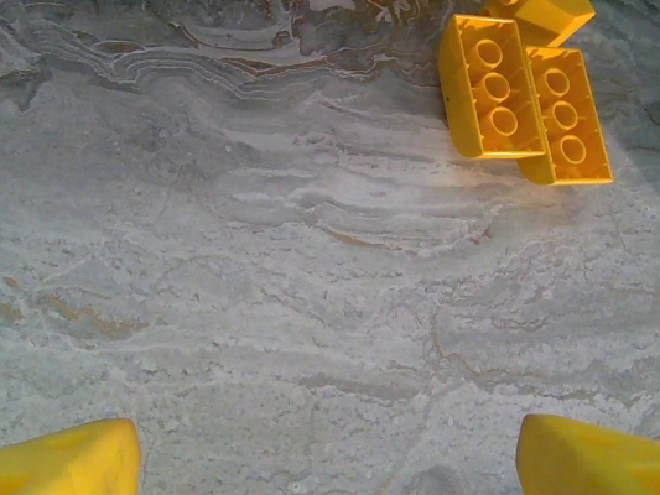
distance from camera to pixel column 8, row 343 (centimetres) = 15.2
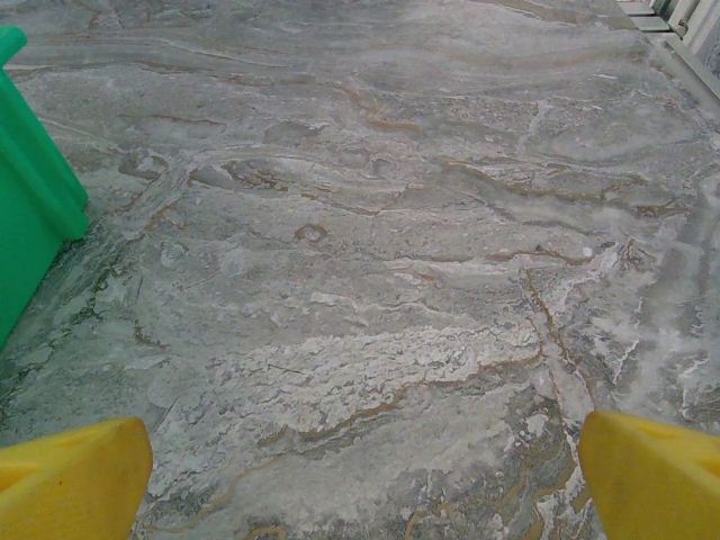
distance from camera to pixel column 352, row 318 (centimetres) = 17.5
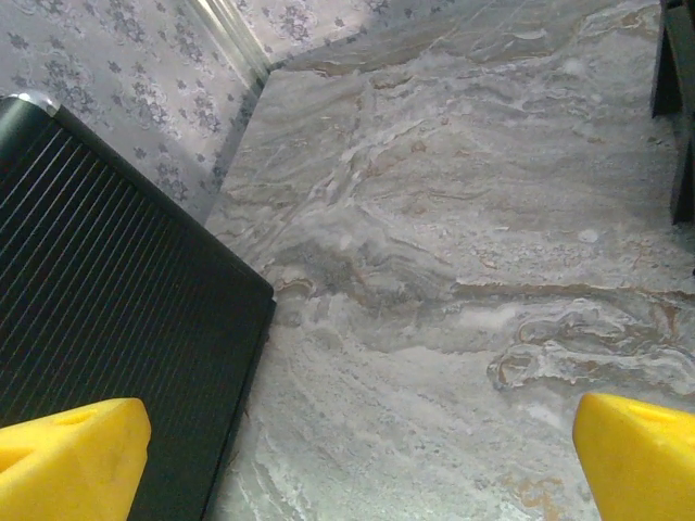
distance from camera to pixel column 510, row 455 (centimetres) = 21.9
